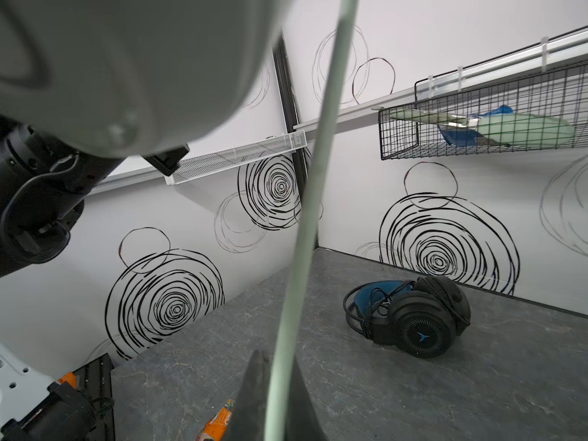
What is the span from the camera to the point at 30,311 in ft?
1.59

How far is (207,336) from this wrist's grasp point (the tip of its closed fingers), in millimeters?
576

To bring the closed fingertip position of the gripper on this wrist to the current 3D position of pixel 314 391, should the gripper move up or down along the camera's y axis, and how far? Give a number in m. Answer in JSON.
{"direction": "down", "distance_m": 0.218}

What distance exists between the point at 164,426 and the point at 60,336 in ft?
1.16

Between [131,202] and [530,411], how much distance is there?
0.81 meters

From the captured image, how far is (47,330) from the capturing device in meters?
0.51

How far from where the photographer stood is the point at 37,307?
19.32 inches

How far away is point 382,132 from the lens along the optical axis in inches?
18.96

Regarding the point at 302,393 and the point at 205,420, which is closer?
the point at 302,393

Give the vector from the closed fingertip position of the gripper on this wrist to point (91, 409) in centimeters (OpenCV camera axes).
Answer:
(-26.9, 19.4, 22.1)

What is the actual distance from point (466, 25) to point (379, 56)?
18.0cm

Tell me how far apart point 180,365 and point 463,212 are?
0.72m

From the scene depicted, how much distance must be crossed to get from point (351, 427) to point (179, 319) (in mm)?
534

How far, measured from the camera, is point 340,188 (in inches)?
33.91

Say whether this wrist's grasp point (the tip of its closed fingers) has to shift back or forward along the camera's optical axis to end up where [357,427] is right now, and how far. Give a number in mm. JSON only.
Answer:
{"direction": "forward", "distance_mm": 268}

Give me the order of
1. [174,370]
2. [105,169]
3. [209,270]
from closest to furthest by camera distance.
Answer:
[105,169], [174,370], [209,270]

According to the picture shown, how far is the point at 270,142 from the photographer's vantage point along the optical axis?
2.590 ft

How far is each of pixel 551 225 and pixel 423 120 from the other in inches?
12.72

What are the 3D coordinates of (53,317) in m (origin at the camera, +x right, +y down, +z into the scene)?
(-0.549, 0.207, 0.511)

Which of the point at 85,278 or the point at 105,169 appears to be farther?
the point at 85,278

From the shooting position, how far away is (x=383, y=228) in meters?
0.78

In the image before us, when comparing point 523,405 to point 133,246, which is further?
point 133,246

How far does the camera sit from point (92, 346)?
0.56 m

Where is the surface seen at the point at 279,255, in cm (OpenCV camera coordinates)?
(-5.9, 12.3, 91.5)

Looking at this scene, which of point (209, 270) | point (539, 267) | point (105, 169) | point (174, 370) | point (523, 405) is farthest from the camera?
point (209, 270)

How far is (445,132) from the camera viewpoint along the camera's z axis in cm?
49.0

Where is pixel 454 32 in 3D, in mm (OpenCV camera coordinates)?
(309, -344, 514)
